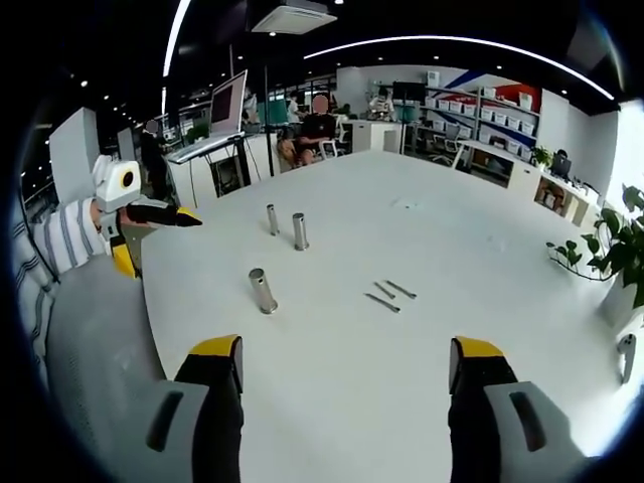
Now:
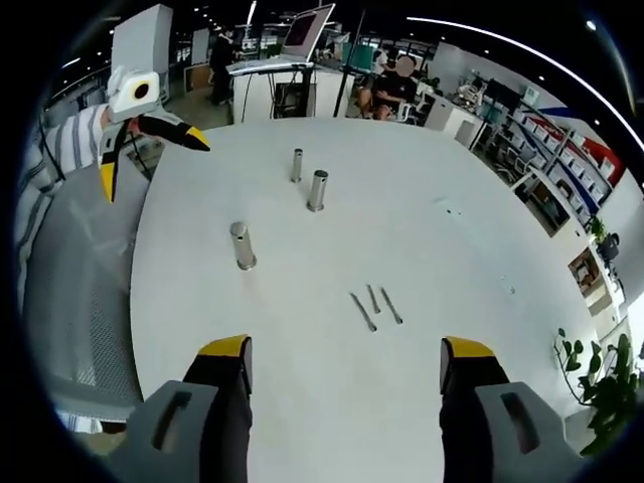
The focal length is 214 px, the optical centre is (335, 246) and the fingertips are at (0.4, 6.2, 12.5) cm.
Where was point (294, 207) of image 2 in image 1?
[284, 252]
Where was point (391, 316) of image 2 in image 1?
[405, 296]
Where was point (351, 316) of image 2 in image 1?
[373, 308]
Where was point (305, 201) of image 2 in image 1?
[292, 245]
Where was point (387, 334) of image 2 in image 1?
[409, 309]
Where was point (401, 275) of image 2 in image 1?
[396, 265]
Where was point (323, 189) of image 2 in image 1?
[304, 228]
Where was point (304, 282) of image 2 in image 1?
[323, 301]
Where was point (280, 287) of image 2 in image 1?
[305, 313]
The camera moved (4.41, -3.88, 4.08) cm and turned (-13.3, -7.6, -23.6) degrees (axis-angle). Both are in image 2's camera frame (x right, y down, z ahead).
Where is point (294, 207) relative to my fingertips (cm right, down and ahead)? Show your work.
Match in image 1: (284, 252)
Lens distortion: small
Corrected for the turn = (284, 252) rotated by (13.3, 7.6, 23.6) degrees = (324, 188)
Parallax in x = 324 - 294 = 30 px
Pixels from centre = 324 - 335 = -11 px
Depth = (focal length × move right - pixels from centre × move ahead) / parallax = (214 × 4.41 - (-11) × 4.08) / 30 = (943.74 - (-44.88)) / 30 = 988.62 / 30 = 33.0 cm
Right of the camera ≈ -6.5 cm
Down from the camera ≈ -6.1 cm
From the fingertips = (right, down, depth) - fingertips = (-6.5, -6.1, 33.0) - (0.4, 6.2, 12.5) = (-6.9, -12.3, 20.5) cm
Between the fingers? no
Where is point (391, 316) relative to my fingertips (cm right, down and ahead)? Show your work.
Match in image 1: (405, 296)
Lens distortion: small
Corrected for the turn = (405, 296) rotated by (13.3, 7.6, 23.6) degrees = (417, 277)
Parallax in y = 277 - 316 = -39 px
Pixels from centre = 277 - 246 = 31 px
Depth = (focal length × move down - pixels from centre × move ahead) / parallax = (214 × (-3.88) - 31 × 4.08) / (-39) = (-830.32 - 126.48) / (-39) = -956.8 / (-39) = 24.5 cm
Right of the camera ≈ 6.9 cm
Down from the camera ≈ 8.6 cm
From the fingertips = (right, down, depth) - fingertips = (6.9, 8.6, 24.5) - (0.4, 6.2, 12.5) = (6.5, 2.4, 12.0) cm
Between the fingers? no
